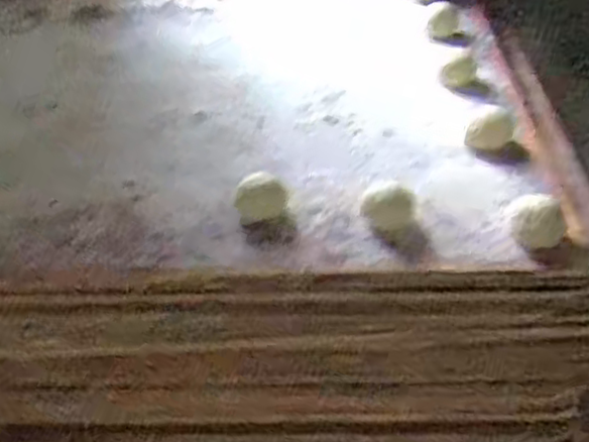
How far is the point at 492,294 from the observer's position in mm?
413

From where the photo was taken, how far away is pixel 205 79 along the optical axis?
59.3cm

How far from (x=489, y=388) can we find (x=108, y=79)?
1.279ft

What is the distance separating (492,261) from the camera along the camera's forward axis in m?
0.407

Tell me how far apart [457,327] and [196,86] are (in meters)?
0.293

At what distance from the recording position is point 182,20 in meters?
0.709

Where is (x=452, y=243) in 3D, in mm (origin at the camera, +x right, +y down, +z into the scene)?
(93, 13, 421)

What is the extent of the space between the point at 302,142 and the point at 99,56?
0.246 meters

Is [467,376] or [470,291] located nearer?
[470,291]

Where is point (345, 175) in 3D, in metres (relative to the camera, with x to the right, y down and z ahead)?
(0.034, -0.031, 0.477)

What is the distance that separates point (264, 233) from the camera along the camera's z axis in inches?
16.82

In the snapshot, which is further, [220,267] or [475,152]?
[475,152]

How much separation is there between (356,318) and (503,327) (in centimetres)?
8.9

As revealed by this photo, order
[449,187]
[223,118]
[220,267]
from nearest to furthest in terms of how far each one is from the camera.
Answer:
1. [220,267]
2. [449,187]
3. [223,118]

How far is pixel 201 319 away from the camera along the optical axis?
17.15 inches

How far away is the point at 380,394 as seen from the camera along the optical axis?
1.561ft

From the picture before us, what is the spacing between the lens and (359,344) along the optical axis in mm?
447

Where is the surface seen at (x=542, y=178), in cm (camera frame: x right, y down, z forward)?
(16.1, -2.8, 46.8)

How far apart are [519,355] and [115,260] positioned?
25.7cm

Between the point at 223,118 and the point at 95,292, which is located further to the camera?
the point at 223,118

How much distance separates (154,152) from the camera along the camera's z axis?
0.521m

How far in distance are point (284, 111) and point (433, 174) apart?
0.454 feet

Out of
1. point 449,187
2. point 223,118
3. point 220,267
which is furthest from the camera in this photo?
point 223,118
